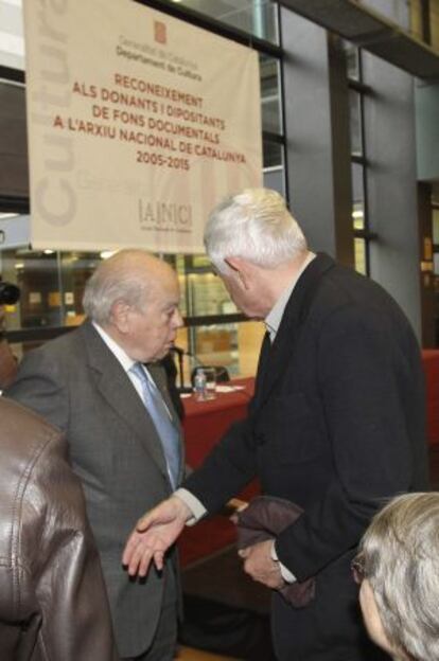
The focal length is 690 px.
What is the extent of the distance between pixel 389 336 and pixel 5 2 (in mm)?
4690

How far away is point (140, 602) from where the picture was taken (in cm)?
175

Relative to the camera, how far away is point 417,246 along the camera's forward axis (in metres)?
9.02

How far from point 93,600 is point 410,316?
28.7 ft

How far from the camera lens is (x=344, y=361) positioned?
1.34 meters

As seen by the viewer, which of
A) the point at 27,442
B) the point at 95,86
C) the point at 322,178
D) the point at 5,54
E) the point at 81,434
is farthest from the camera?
the point at 322,178

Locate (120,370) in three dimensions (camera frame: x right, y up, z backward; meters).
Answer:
(-0.26, -0.10, -1.81)

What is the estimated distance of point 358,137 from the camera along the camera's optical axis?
929cm

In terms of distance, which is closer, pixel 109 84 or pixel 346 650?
pixel 346 650

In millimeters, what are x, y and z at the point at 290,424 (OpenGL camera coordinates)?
(149, -198, -1454)

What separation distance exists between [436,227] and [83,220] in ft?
23.7

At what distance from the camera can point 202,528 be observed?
3.64m

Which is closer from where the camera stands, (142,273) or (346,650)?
(346,650)

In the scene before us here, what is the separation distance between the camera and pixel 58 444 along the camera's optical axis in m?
0.80

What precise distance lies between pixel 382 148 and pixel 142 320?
26.5 ft

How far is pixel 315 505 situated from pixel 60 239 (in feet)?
9.72

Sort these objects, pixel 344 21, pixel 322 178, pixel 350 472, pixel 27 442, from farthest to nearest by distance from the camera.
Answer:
pixel 322 178 → pixel 344 21 → pixel 350 472 → pixel 27 442

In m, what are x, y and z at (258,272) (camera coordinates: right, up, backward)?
(0.09, 0.13, -1.52)

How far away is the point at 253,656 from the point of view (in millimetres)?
2893

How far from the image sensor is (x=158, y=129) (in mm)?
4715

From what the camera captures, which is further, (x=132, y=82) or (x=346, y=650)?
(x=132, y=82)

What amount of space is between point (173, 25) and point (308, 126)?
324cm

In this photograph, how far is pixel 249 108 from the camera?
553 centimetres
